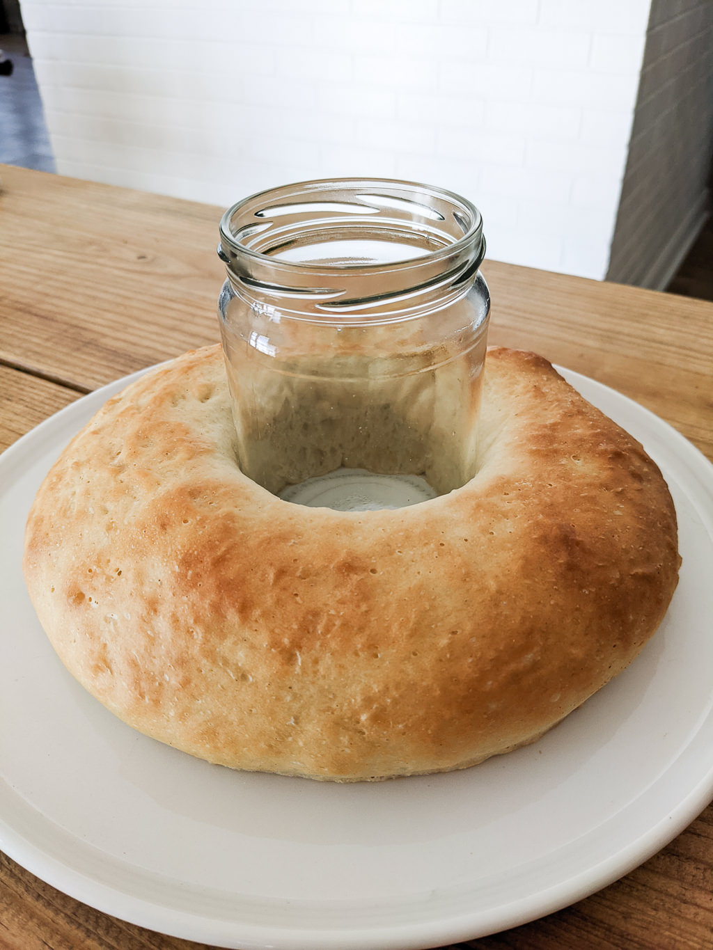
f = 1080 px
| true width of the glass jar | 9.1 centimetres |
| distant one of the glass jar, the ring-shaped bread | The glass jar |
| the ring-shaped bread measured length | 19.2 centimetres |
